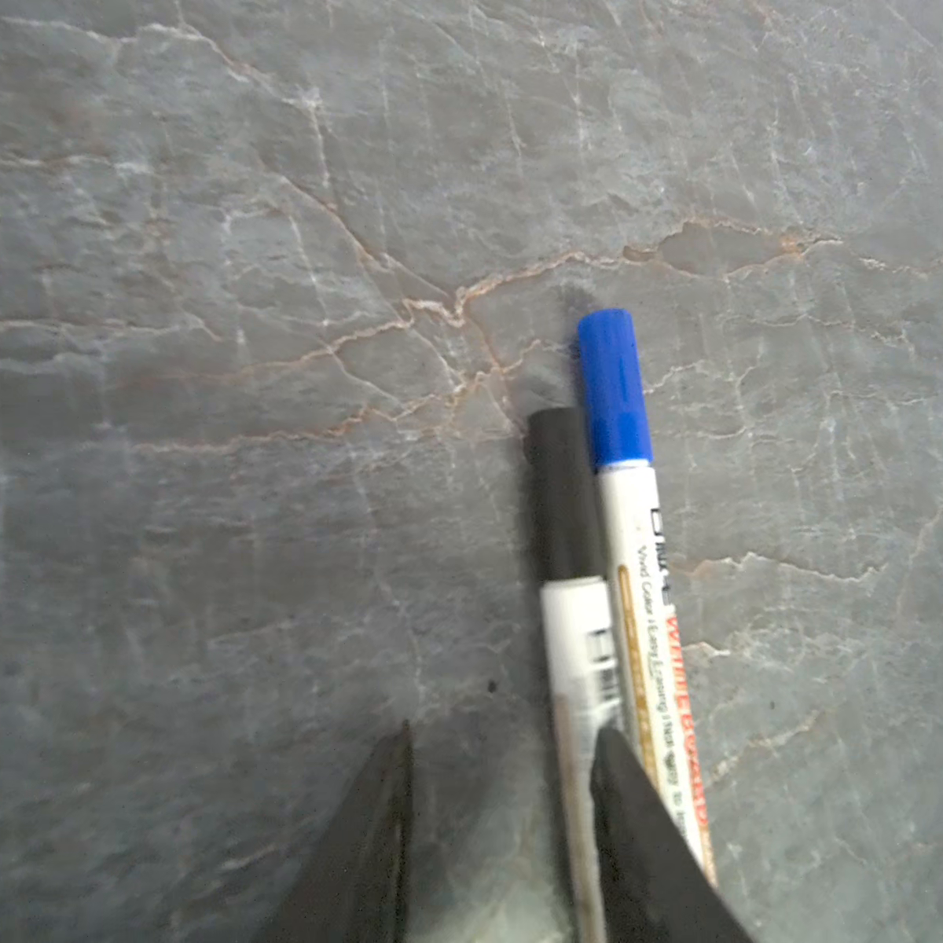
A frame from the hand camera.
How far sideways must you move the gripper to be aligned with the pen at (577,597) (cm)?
Right 2.0 centimeters
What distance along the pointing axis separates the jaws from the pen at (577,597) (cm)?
Approximately 2.8 centimeters
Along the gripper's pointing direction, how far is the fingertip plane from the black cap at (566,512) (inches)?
Approximately 1.5 inches
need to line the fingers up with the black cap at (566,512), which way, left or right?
Right
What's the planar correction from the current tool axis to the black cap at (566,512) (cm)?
Right 1.8 centimeters, up 2.7 centimeters
